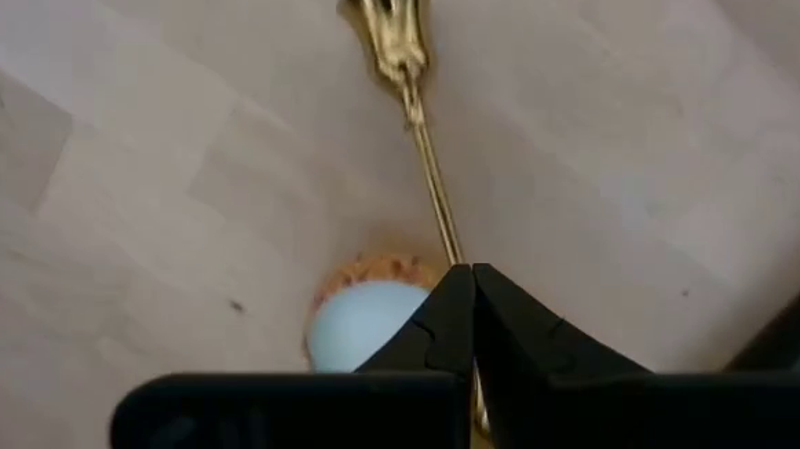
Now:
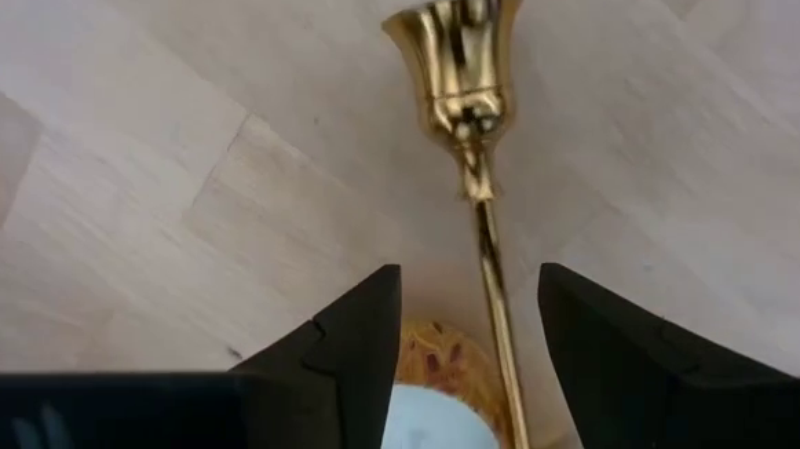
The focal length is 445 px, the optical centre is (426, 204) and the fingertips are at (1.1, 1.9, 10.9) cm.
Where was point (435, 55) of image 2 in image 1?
[373, 18]
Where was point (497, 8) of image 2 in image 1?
out of view
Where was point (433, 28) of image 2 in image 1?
out of view
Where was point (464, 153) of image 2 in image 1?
[402, 92]
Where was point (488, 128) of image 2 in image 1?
[417, 74]
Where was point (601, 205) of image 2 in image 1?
[520, 141]
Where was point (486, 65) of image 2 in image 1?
[411, 25]
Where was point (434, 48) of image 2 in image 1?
[371, 13]
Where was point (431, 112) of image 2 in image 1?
[377, 65]
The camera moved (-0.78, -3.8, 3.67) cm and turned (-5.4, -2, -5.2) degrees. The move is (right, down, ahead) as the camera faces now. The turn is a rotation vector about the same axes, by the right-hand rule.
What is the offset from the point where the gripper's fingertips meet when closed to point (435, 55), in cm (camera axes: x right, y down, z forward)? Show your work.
Match in image 1: (373, 18)
Lens distortion: small
Corrected for the turn = (373, 18) rotated by (5.4, 2, 5.2) degrees = (406, -36)
Parallax in y = -36 − 55 = -91 px
Pixels from centre = -36 − 204 = -240 px
Depth = (focal length × move down − pixels from centre × move ahead) ÷ parallax = (445 × (-3.8) − (-240) × 3.67) ÷ (-91) = (-1691 − (-880.8)) ÷ (-91) = -810.2 ÷ (-91) = 8.9 cm
Right of the camera = (x − centre x) × depth ÷ focal length = (435 − 426) × 8.9 ÷ 445 = 0.2 cm
Down from the camera = (y − centre y) × depth ÷ focal length = (55 − 204) × 8.9 ÷ 445 = -3.0 cm
Offset = (right, down, depth) − fingertips = (0.2, -3.0, 8.9) − (1.1, 1.9, 10.9) = (-0.9, -4.9, -2.0) cm
Between the fingers? no
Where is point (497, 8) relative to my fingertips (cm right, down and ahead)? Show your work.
Match in image 1: out of view, so can't triangulate
Estimated depth ≈ 9.6 cm
Right of the camera = (x − centre x) × depth ÷ focal length = (497 − 426) × 9.6 ÷ 445 = 1.5 cm
Down from the camera = (y − centre y) × depth ÷ focal length = (8 − 204) × 9.6 ÷ 445 = -4.2 cm
Offset = (right, down, depth) − fingertips = (1.5, -4.2, 9.6) − (1.1, 1.9, 10.9) = (0.4, -6.1, -1.3) cm
Between the fingers? no
